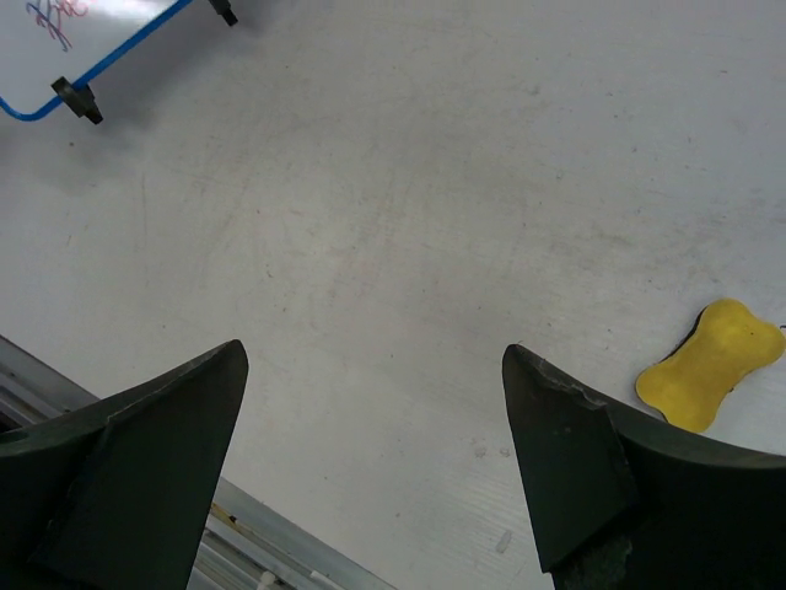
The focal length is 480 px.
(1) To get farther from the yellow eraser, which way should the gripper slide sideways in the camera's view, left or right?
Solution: Left.
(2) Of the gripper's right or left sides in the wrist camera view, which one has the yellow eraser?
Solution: Right.
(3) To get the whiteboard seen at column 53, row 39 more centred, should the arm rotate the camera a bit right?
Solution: No.
